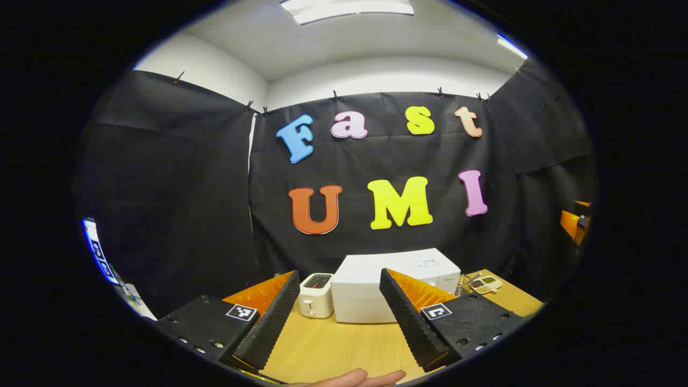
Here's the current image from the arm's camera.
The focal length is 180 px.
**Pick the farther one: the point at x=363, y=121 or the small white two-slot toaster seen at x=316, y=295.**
the point at x=363, y=121

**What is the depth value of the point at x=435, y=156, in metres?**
0.850 metres

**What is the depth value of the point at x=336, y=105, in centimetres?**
99.3 centimetres

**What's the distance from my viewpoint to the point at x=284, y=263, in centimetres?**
90.2 centimetres

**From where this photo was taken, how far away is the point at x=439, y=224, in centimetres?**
78.5 centimetres

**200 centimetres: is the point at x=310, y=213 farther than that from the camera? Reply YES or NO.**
NO

